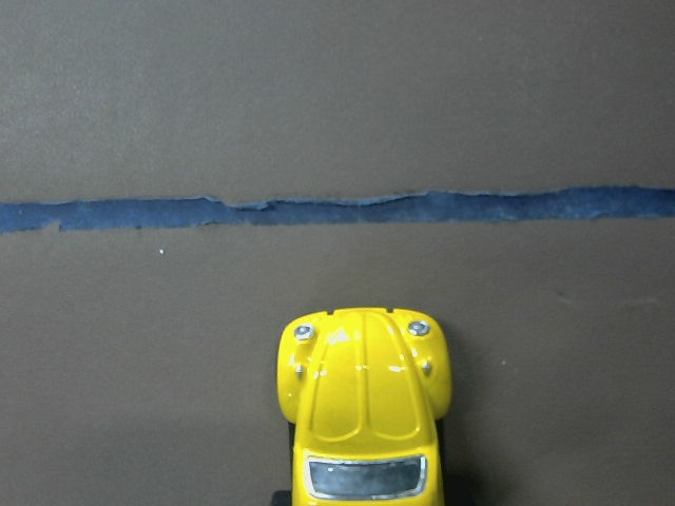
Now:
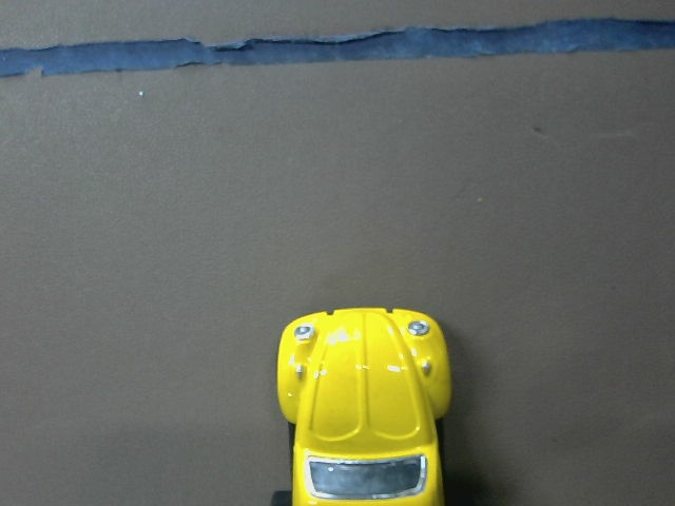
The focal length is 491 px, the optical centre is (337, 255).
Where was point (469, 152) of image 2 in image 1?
[493, 316]
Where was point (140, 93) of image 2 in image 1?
[160, 250]
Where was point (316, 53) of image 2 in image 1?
[339, 215]
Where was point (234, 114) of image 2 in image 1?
[256, 273]
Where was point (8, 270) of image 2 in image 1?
[27, 425]
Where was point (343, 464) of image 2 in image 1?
moved
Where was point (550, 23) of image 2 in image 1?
[572, 190]
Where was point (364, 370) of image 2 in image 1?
moved
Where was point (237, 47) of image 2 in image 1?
[260, 208]
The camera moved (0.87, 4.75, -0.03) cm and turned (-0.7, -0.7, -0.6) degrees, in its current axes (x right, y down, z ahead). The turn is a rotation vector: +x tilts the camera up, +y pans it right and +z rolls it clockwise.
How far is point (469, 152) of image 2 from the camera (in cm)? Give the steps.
Same point in image 1: (493, 316)
Lens distortion: small
Corrected for the turn = (493, 316) rotated by (0.7, 0.7, 0.6) degrees = (499, 312)
Shift in y = 312 - 152 = 160 px
Pixels from centre = 312 - 255 = 57 px
Depth = (focal length * move down - pixels from centre * move ahead) / shift = (491 * 4.75 - 57 * (-0.03)) / 160 = (2332.25 - (-1.71)) / 160 = 2333.96 / 160 = 14.6 cm
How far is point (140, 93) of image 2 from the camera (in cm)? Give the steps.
Same point in image 1: (160, 250)
Lens distortion: small
Corrected for the turn = (160, 250) rotated by (0.7, 0.7, 0.6) degrees = (167, 242)
Shift in y = 242 - 93 = 149 px
Pixels from centre = 242 - 255 = -13 px
Depth = (focal length * move down - pixels from centre * move ahead) / shift = (491 * 4.75 - (-13) * (-0.03)) / 149 = (2332.25 - 0.39) / 149 = 2331.86 / 149 = 15.7 cm
